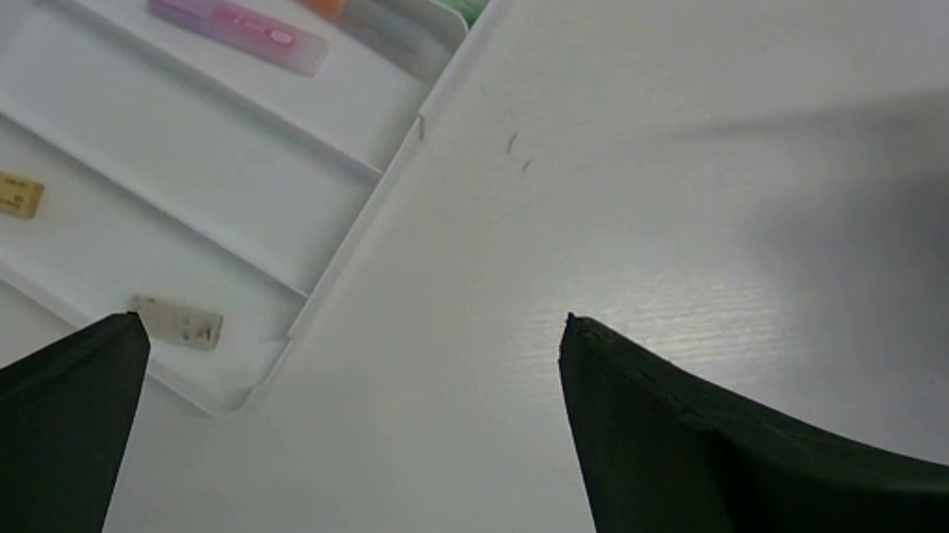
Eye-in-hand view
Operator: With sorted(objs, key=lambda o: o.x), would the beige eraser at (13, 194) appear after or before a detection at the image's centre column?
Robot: before
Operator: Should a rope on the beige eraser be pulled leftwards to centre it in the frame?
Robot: no
